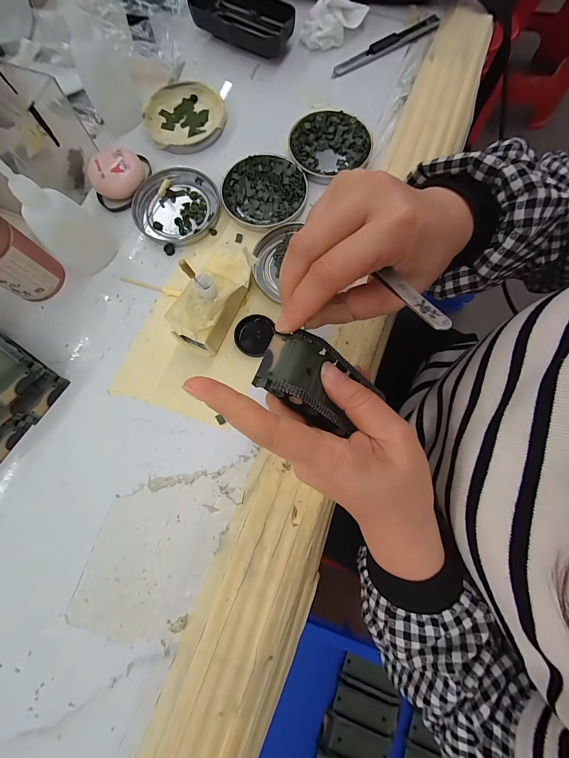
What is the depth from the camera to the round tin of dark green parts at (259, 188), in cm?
27.8
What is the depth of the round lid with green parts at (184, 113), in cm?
30.1
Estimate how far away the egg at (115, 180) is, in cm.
27.7
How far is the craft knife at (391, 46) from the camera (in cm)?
31.6
